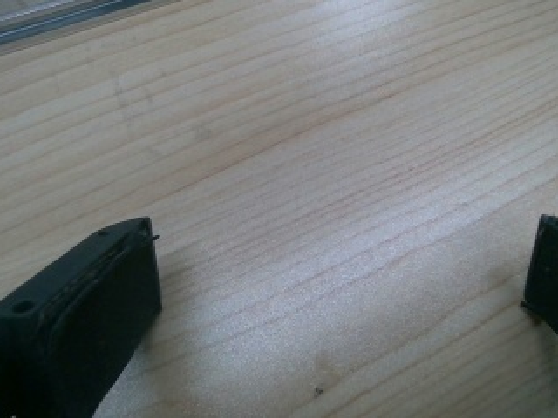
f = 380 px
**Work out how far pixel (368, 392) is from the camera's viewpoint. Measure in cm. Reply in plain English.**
Approximately 8.6cm.

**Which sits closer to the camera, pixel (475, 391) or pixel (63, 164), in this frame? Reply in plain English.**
It looks like pixel (475, 391) is nearer.

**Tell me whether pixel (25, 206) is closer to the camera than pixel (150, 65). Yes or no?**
Yes.

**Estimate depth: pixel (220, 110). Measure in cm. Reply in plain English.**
It's roughly 12.6cm from the lens.

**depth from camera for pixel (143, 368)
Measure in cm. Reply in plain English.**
The depth is 9.3cm.

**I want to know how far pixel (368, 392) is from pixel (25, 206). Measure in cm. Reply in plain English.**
approx 10.8cm

